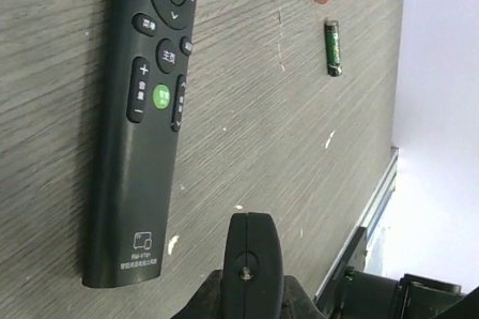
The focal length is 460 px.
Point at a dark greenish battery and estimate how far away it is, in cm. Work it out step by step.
Position in the image: (333, 35)
Edge pixels: (331, 22), (335, 76)
Apparent span = √((335 − 331)² + (76 − 22)²) = 54 px
Physical span ≈ 4.2 cm
Distance = focal length × physical span / apparent span = 460 × 4.2 / 54 = 35.8 cm
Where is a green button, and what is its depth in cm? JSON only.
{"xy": [163, 93], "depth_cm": 17.1}
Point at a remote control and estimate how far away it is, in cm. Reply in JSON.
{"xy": [153, 8], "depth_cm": 15.9}
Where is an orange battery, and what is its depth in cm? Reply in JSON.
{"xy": [323, 0], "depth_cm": 31.9}
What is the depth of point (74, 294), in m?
0.170
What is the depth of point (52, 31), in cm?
14.1
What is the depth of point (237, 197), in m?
0.274
